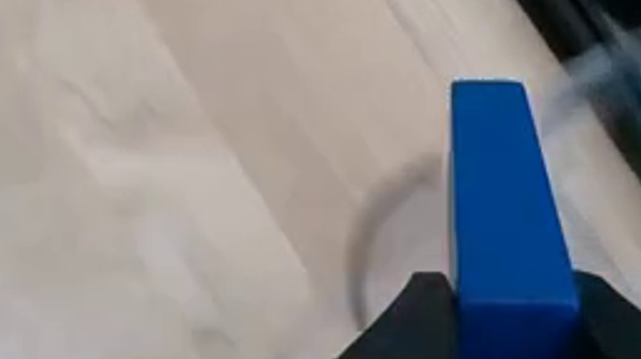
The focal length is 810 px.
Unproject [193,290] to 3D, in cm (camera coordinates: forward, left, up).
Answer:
(27.4, 4.0, -3.6)

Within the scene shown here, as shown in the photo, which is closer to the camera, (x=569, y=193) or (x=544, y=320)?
(x=544, y=320)

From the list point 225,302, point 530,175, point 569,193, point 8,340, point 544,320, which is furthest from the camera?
point 569,193

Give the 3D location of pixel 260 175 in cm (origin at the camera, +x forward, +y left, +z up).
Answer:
(29.6, 2.0, 0.1)

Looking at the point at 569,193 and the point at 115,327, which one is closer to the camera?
the point at 115,327

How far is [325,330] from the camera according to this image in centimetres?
28.1

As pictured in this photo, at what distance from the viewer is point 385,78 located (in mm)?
327

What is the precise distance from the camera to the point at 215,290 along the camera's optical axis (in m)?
0.276

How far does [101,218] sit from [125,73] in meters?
0.054

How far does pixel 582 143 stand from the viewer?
1.135 feet

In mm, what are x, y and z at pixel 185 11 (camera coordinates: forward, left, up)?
(312, 49, 63)

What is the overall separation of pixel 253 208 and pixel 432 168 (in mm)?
74

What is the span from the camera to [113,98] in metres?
0.290

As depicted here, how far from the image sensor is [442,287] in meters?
0.098

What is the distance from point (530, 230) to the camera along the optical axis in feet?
0.331

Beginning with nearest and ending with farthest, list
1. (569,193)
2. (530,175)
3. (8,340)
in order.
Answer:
(530,175) → (8,340) → (569,193)

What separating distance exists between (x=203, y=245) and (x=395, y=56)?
11.3 cm

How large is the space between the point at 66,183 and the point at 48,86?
35 mm

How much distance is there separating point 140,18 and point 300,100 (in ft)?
0.210

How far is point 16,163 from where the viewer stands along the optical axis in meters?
0.273

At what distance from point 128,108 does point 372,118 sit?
9.0 cm

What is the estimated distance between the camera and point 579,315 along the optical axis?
8.7 cm

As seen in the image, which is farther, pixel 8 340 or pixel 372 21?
pixel 372 21
